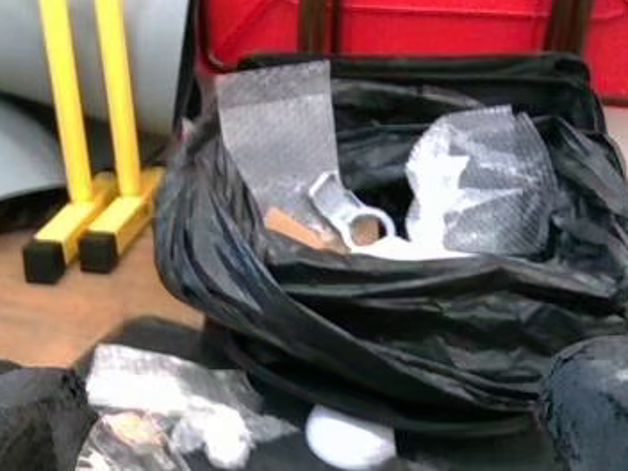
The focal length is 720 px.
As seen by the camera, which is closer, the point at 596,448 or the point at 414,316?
the point at 596,448

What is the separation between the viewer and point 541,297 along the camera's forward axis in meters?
0.668

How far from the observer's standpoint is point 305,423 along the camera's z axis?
76.6 cm

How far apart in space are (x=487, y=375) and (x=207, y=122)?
408mm

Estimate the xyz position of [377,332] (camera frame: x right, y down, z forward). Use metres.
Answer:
(0.058, 0.091, 0.687)

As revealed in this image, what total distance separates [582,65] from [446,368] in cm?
45.0

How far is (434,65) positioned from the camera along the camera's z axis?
94.3 cm

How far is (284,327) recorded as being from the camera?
0.672 metres

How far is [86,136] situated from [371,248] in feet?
2.063

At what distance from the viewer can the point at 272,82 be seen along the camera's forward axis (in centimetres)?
83.2

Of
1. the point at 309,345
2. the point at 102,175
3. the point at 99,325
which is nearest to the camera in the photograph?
the point at 309,345

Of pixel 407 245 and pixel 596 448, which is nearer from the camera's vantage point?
pixel 596 448

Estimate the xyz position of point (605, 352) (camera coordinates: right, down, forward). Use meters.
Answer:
(0.036, 0.015, 0.093)

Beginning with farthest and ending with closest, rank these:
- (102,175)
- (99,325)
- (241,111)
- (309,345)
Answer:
(102,175) > (99,325) > (241,111) > (309,345)

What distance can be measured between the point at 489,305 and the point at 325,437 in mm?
207

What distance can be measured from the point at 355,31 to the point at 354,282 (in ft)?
2.159

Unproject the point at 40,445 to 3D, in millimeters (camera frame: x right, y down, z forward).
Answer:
(-32, 25, 82)

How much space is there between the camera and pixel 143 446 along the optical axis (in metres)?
0.711

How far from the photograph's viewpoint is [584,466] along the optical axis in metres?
0.090

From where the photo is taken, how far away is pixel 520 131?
0.812m

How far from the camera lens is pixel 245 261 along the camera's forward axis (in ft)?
2.226

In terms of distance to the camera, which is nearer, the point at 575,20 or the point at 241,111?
the point at 241,111

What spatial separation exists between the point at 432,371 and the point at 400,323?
5.4 centimetres
